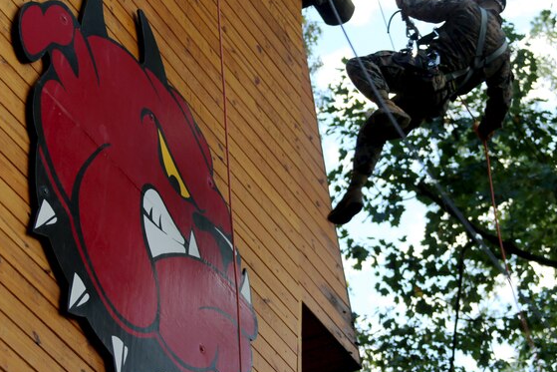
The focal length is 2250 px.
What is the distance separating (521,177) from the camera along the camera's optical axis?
28.3m

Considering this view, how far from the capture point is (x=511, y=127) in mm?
28838

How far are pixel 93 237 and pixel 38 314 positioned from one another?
1109mm

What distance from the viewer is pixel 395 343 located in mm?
29532

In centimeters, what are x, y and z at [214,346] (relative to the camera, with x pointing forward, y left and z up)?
(1231, 35, -88)

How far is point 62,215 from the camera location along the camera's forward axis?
1034 centimetres

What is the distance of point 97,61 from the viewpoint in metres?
11.9

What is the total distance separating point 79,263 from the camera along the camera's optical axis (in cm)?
1029

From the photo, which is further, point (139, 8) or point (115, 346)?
point (139, 8)

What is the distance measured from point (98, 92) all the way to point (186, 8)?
3.37m

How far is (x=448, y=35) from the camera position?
52.3ft

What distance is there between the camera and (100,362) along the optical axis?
401 inches

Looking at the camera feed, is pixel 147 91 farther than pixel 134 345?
Yes

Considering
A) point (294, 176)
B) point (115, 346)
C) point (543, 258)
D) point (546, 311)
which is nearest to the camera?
point (115, 346)

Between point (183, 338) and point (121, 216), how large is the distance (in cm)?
86

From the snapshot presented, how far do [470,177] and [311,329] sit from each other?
1301 cm

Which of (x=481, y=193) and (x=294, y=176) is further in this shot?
(x=481, y=193)

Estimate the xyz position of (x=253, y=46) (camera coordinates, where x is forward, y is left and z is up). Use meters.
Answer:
(16.90, 0.19, 1.05)

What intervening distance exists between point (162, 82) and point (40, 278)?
3564 millimetres

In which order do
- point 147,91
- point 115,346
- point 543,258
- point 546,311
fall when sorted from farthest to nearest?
point 546,311, point 543,258, point 147,91, point 115,346

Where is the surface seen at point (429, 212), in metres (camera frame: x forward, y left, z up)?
(29.02, -1.96, -0.35)

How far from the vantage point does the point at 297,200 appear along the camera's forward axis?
16.2 meters

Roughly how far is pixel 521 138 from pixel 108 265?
1852 cm
